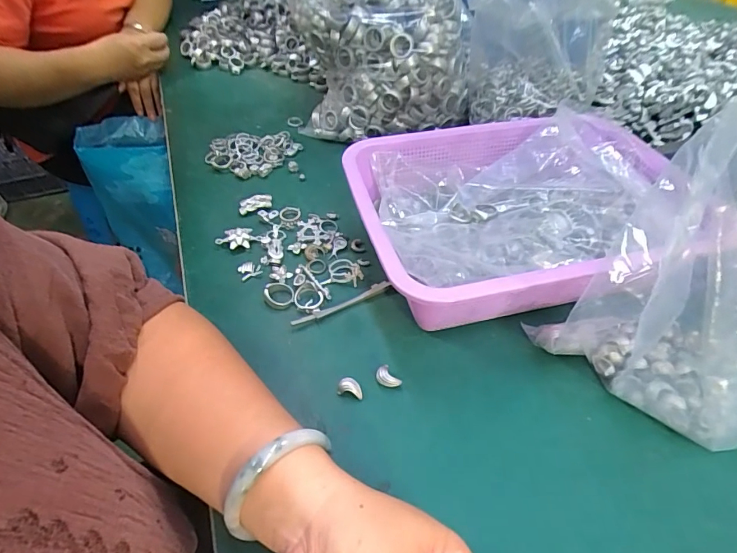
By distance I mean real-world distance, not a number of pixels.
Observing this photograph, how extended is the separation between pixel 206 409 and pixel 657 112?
69.1cm

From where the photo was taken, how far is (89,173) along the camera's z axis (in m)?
0.776

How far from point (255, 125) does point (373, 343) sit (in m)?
0.398

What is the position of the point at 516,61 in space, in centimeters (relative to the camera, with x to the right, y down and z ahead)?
(18.6, -27.1, 55.5)

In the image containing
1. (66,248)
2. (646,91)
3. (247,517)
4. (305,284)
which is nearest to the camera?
(247,517)

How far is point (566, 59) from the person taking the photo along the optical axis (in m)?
0.534

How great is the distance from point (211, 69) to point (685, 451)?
793 mm

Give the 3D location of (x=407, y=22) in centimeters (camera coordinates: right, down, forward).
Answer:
(4.3, -28.5, 49.1)

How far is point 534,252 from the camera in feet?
1.268

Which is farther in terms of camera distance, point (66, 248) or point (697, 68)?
point (697, 68)

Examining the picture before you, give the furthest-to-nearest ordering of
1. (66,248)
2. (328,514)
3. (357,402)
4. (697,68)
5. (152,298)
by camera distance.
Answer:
(697,68)
(357,402)
(152,298)
(66,248)
(328,514)

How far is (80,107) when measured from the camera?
763 mm

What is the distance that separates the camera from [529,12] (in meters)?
0.512

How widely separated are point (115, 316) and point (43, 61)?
622 mm

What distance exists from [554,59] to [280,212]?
391 millimetres

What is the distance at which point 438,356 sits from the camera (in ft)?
1.174

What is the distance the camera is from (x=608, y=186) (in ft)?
1.296

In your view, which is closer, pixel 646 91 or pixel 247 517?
pixel 247 517

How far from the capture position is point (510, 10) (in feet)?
1.635

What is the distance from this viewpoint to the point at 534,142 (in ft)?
1.515

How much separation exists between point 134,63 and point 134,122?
0.168 metres

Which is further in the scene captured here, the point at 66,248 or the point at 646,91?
the point at 646,91

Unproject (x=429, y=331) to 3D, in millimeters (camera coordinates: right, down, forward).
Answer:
(52, 47, 370)
